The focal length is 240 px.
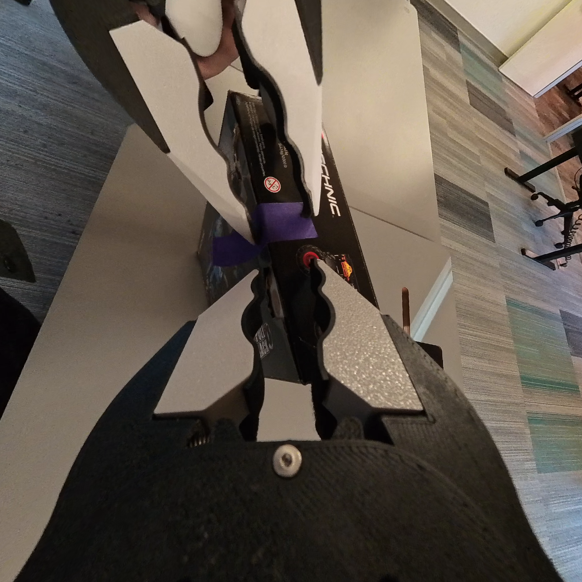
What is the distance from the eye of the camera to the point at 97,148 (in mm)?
1085

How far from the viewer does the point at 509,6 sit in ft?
9.996

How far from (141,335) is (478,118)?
13.219 feet

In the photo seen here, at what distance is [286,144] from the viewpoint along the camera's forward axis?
12.8 centimetres

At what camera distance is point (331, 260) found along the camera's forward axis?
0.519 feet

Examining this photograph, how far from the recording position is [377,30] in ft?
2.966

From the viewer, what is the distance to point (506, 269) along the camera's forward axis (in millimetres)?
2226

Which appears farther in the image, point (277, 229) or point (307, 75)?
point (277, 229)

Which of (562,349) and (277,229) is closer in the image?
(277,229)

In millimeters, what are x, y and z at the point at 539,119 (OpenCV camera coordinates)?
(3803, -2621, 3734)

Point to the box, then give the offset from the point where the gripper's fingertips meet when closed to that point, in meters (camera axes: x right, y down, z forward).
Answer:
[343, 252], offset (0.037, -0.013, 0.011)

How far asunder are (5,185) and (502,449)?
295.6 cm

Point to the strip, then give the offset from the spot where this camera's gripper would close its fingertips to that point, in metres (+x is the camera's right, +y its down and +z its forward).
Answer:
[283,220], offset (-0.003, -0.030, -0.002)

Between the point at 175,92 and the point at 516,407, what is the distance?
2563 millimetres

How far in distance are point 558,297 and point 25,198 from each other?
4086 mm

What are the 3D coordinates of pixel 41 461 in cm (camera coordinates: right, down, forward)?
(-26.9, 18.4, 26.4)

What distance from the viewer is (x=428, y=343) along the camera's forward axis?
21.41 inches

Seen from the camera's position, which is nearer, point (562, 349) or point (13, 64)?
point (13, 64)

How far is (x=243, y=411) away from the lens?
7.3 centimetres
